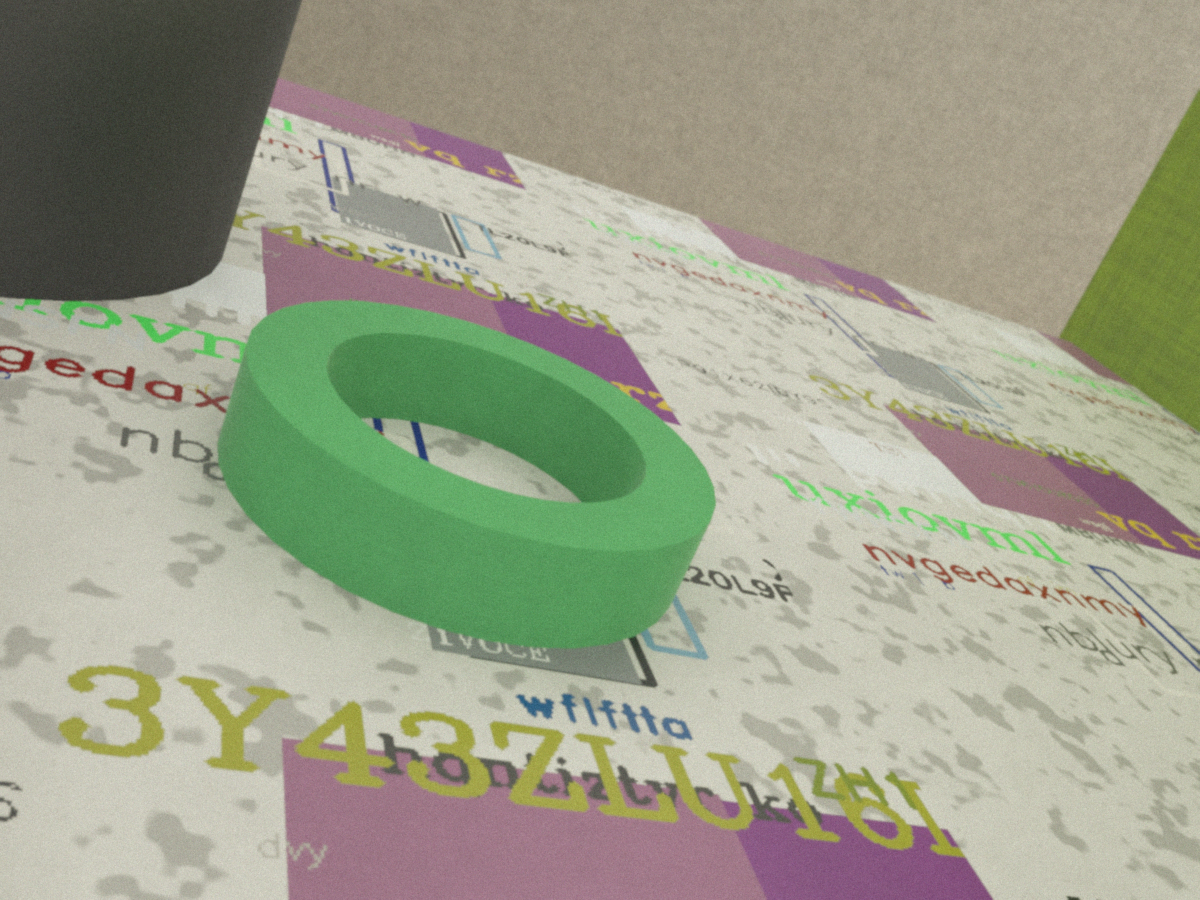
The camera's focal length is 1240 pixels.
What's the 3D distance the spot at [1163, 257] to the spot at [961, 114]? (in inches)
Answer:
88.1 inches
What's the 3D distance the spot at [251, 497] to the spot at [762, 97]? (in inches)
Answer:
114.4 inches
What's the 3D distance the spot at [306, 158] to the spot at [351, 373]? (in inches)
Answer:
9.4 inches
